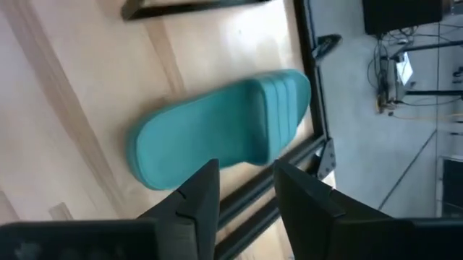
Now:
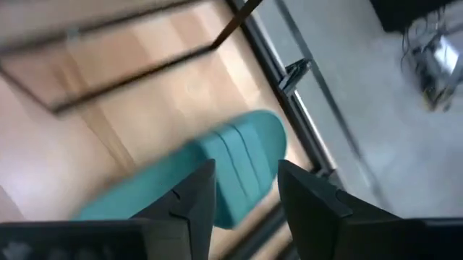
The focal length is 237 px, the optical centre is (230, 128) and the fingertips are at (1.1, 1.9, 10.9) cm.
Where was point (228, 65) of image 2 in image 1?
[274, 21]
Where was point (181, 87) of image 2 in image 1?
[233, 28]
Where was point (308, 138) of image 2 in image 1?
[320, 107]
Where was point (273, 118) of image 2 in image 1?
[305, 81]
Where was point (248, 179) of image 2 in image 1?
[283, 125]
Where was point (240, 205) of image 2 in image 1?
[275, 144]
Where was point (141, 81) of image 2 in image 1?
[203, 11]
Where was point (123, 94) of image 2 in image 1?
[186, 19]
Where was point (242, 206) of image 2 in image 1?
[276, 146]
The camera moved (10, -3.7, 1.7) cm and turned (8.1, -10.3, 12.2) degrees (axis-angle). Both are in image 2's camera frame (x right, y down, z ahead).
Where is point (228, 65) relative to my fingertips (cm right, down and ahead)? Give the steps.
In image 1: (274, 21)
Lens distortion: small
Corrected for the turn = (274, 21) rotated by (-8.1, 10.3, -12.2) degrees = (296, 44)
Parallax in x = 296 − 228 = 68 px
Pixels from centre = 296 − 230 = 66 px
Depth = (focal length × move right − pixels from centre × move ahead) ÷ parallax = (237 × 10 − 66 × 1.7) ÷ 68 = (2370 − 112.2) ÷ 68 = 2257.8 ÷ 68 = 33.2 cm
Right of the camera = (x − centre x) × depth ÷ focal length = (228 − 230) × 33.2 ÷ 237 = -0.3 cm
Down from the camera = (y − centre y) × depth ÷ focal length = (65 − 128) × 33.2 ÷ 237 = -8.8 cm
Offset = (right, down, depth) − fingertips = (-0.3, -8.8, 33.2) − (1.1, 1.9, 10.9) = (-1.4, -10.7, 22.3) cm
Between the fingers? no
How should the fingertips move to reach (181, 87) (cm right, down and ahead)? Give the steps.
In image 1: (233, 28)
Lens distortion: small
Corrected for the turn = (233, 28) rotated by (-8.1, 10.3, -12.2) degrees = (258, 62)
Parallax in x = 258 − 181 = 77 px
Pixels from centre = 258 − 230 = 28 px
Depth = (focal length × move right − pixels from centre × move ahead) ÷ parallax = (237 × 10 − 28 × 1.7) ÷ 77 = (2370 − 47.6) ÷ 77 = 2322.4 ÷ 77 = 30.2 cm
Right of the camera = (x − centre x) × depth ÷ focal length = (181 − 230) × 30.2 ÷ 237 = -6.2 cm
Down from the camera = (y − centre y) × depth ÷ focal length = (87 − 128) × 30.2 ÷ 237 = -5.2 cm
Offset = (right, down, depth) − fingertips = (-6.2, -5.2, 30.2) − (1.1, 1.9, 10.9) = (-7.3, -7.1, 19.3) cm
Between the fingers? no
